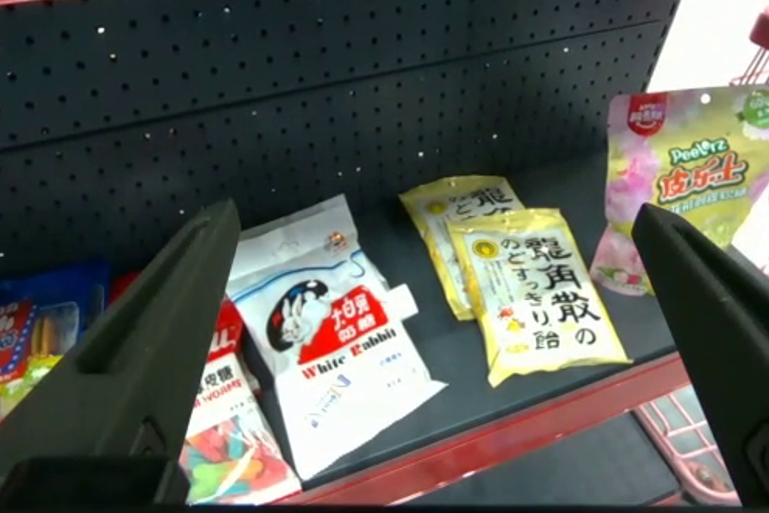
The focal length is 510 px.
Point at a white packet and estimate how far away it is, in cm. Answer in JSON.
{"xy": [306, 293], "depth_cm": 46.1}
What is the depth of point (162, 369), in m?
0.087
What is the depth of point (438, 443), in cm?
42.5
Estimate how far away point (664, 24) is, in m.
0.584
